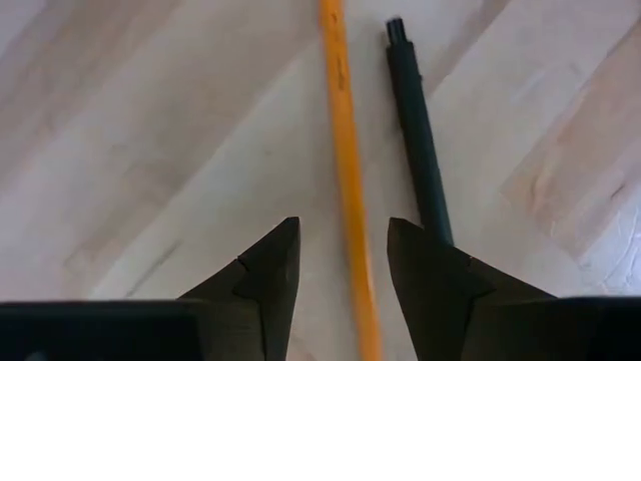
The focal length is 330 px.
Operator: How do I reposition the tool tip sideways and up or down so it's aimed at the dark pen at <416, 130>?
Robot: right: 2.4 cm and up: 3.1 cm
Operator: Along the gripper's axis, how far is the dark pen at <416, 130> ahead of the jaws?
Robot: 1.8 cm
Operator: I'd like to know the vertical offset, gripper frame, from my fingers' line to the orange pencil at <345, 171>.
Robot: up: 1.7 cm
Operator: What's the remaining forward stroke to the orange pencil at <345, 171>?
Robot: 1.4 cm
